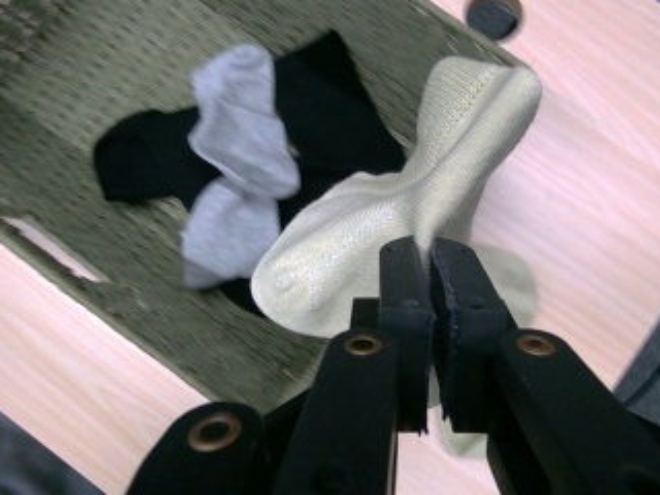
1. gripper aperture needed for the light grey sock at (240,133)?
7.4 cm
2. Tell which is farther away: the pale yellow-green cotton sock at (314,273) or the light grey sock at (240,133).
the light grey sock
